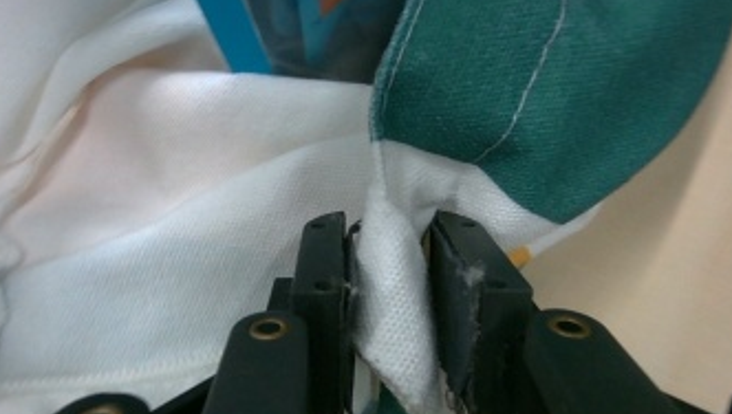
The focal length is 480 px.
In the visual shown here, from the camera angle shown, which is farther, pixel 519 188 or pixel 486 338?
pixel 519 188

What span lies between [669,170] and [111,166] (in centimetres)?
17.5

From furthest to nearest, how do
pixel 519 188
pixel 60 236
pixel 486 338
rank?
pixel 60 236 → pixel 519 188 → pixel 486 338

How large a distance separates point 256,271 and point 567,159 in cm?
8.4

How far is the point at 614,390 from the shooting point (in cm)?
5.6

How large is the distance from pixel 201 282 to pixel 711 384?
0.429 ft

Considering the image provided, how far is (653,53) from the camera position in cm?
13.0

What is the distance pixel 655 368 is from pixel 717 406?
0.014 meters

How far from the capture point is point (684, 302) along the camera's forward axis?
0.409 feet

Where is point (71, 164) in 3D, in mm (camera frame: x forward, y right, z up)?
(160, -101, 15)

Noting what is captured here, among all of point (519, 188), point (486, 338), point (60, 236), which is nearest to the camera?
point (486, 338)

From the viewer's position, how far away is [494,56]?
0.121 metres

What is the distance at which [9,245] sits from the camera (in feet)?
0.513

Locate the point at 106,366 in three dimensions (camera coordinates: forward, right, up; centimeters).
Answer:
(13.1, -7.3, -4.5)

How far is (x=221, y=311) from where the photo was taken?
13.0 cm

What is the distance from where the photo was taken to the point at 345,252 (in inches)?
3.55

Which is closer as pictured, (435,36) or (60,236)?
(435,36)

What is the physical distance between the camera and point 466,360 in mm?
76

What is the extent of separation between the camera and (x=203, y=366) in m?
0.124

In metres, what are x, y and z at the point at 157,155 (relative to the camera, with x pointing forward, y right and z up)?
(0.153, -0.067, 0.017)

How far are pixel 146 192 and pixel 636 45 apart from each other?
149 millimetres

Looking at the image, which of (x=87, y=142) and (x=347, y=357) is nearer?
(x=347, y=357)

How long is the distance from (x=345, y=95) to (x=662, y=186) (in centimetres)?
9.6
